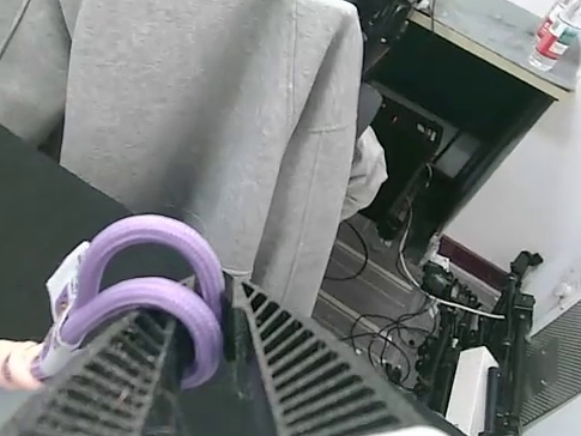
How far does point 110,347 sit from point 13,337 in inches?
12.73

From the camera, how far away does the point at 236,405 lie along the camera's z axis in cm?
41.0

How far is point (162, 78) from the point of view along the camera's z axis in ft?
1.711

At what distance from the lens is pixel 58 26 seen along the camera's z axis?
54.9 cm

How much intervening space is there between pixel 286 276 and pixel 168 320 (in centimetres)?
51.2

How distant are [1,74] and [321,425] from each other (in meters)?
0.608

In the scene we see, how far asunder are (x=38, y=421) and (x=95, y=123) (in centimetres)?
50.7

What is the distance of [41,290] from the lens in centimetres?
40.5

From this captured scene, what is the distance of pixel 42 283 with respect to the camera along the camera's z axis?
410mm

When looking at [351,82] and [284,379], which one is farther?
[351,82]

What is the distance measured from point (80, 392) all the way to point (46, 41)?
0.559 m

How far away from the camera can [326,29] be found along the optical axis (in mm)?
493

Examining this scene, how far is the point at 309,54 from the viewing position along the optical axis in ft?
1.643

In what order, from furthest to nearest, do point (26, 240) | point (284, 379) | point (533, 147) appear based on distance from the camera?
point (533, 147) > point (26, 240) > point (284, 379)

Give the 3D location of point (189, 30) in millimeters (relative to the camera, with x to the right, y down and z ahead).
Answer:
(-94, -176, 498)

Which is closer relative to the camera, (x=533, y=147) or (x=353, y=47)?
(x=353, y=47)

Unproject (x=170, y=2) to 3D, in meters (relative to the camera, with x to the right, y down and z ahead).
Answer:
(-0.110, -0.198, 0.489)

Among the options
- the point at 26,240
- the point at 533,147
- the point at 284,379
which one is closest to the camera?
the point at 284,379

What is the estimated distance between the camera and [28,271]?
1.350ft

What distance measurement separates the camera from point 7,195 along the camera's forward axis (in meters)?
0.451

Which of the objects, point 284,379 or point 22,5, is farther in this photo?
point 22,5

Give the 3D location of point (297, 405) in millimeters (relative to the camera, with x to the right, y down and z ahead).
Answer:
(1, 31, 91)

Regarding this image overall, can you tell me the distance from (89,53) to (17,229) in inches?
7.61
